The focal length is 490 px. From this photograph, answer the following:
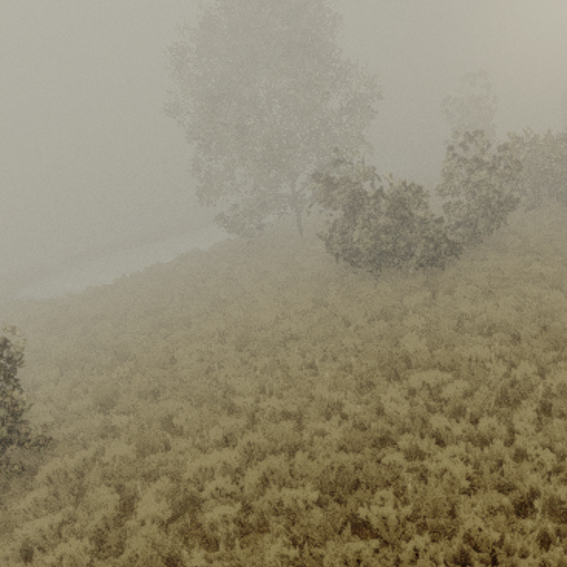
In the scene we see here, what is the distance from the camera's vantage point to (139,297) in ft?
80.8

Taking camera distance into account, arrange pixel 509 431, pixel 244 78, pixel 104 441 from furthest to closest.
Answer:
pixel 244 78, pixel 104 441, pixel 509 431

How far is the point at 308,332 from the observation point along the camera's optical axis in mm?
14436

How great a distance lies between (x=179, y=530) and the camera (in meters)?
7.27

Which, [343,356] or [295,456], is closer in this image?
[295,456]

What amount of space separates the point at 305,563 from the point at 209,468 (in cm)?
297

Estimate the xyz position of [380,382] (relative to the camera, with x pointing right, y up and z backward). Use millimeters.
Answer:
(2014, -2056, -9815)

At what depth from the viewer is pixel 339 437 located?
27.0 ft

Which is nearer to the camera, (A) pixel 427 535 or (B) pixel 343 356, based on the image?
(A) pixel 427 535

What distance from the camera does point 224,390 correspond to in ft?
39.2

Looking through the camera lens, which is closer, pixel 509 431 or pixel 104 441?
pixel 509 431

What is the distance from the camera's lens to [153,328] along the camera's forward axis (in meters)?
18.1

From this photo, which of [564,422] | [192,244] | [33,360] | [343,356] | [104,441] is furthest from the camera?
[192,244]

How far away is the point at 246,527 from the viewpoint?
279 inches

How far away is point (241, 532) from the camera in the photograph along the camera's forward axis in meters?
6.99

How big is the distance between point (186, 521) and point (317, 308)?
10286 mm

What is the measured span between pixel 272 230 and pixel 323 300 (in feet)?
77.2

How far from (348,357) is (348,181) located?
8.77 meters

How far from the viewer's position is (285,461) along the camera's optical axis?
814cm

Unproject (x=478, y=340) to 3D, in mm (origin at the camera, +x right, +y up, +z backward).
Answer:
(4438, -1323, -10795)

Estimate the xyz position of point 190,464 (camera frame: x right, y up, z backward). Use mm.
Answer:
(-1544, -3073, -8154)

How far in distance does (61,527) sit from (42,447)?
3.37 meters

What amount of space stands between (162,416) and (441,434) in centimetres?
628
